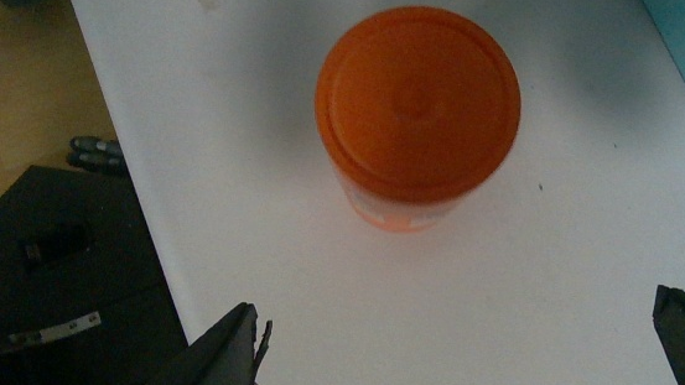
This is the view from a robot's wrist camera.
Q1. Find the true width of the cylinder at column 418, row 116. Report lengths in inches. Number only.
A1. 1.8

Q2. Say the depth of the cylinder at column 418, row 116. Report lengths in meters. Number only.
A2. 0.110

